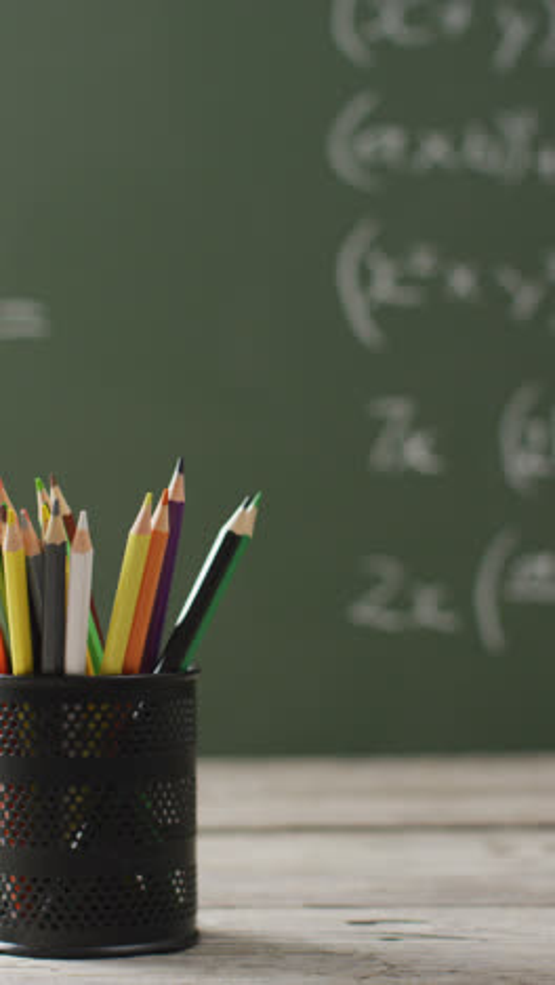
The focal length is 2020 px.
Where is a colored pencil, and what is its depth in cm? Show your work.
Pixel: (167, 569)
Endpoints: (150, 672), (181, 459)
Apparent size = √((181 − 150)² + (672 − 459)²) = 215 px
Actual size ≈ 7.6 cm
Distance = focal length × actual size / apparent size = 2020 × 7.6 / 215 = 71.4 cm
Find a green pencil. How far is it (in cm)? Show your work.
Pixel: (209, 588)
Endpoints: (167, 672), (257, 493)
Apparent size = √((257 − 167)² + (672 − 493)²) = 200 px
Actual size ≈ 7.2 cm
Distance = focal length × actual size / apparent size = 2020 × 7.2 / 200 = 72.7 cm
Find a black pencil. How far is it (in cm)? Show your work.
Pixel: (53, 596)
Endpoints: (51, 672), (55, 499)
Apparent size = √((55 − 51)² + (672 − 499)²) = 173 px
Actual size ≈ 5.9 cm
Distance = focal length × actual size / apparent size = 2020 × 5.9 / 173 = 68.9 cm
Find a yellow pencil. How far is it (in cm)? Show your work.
Pixel: (127, 590)
Endpoints: (110, 672), (150, 493)
Apparent size = √((150 − 110)² + (672 − 493)²) = 183 px
Actual size ≈ 6.4 cm
Distance = focal length × actual size / apparent size = 2020 × 6.4 / 183 = 70.6 cm
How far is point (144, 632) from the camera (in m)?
0.711
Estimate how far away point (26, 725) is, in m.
0.701
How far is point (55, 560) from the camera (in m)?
0.691
